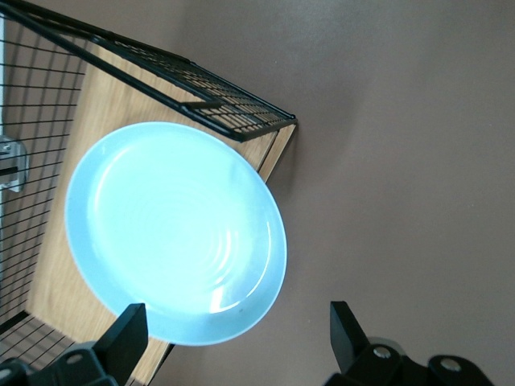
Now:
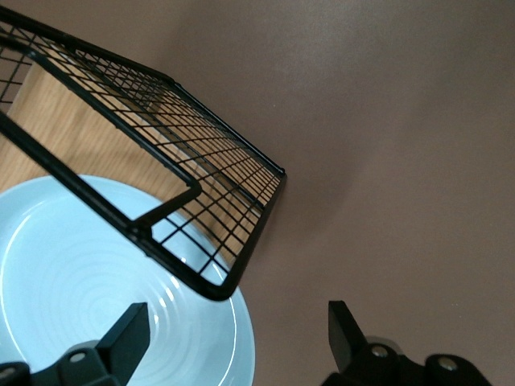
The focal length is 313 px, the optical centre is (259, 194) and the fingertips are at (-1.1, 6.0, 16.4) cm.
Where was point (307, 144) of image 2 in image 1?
[309, 89]
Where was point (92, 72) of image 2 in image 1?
[130, 53]
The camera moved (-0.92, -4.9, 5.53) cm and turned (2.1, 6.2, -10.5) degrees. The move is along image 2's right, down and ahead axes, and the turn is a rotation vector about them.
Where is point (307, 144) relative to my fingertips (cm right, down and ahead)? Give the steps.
Match in image 1: (309, 89)
Lens distortion: small
Without the rotation = (309, 89) rotated by (-2.1, -6.2, 10.5) degrees = (291, 110)
Disparity in y = 110 - 144 = -34 px
Pixels from centre = 110 - 194 = -84 px
Depth = (focal length * move down - pixels from centre * move ahead) / disparity = (313 * (-4.9) - (-84) * 5.53) / (-34) = (-1533.7 - (-464.52)) / (-34) = -1069.18 / (-34) = 31.4 cm
Right of the camera = (x - centre x) * depth / focal length = (307 - 259) * 31.4 / 313 = 4.8 cm
Down from the camera = (y - centre y) * depth / focal length = (144 - 194) * 31.4 / 313 = -5.0 cm
From the fingertips = (right, down, depth) - fingertips = (4.8, -5.0, 31.4) - (-1.1, 6.0, 16.4) = (5.9, -11.0, 15.0) cm
Would closing now pinch that exact spot? no
